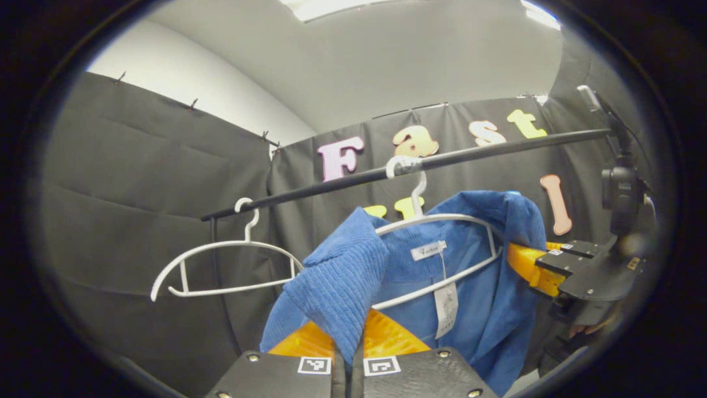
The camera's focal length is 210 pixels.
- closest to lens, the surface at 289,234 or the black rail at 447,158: The black rail at 447,158.
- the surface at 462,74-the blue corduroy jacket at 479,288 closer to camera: The blue corduroy jacket at 479,288.
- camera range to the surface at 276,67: 1.66m.
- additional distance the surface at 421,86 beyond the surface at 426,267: 1.79m.
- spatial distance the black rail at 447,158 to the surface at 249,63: 2.30m.
